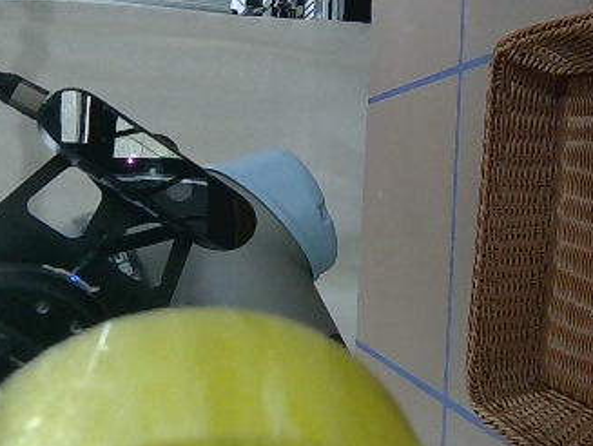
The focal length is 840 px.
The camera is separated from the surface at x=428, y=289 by 108.3 centimeters.
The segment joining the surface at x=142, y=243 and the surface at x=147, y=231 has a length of 0.5 centimeters.
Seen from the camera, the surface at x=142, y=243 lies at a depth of 32.4 centimeters.
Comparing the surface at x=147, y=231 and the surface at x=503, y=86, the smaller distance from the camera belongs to the surface at x=147, y=231.
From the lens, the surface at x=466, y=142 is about 97.3 centimeters away.
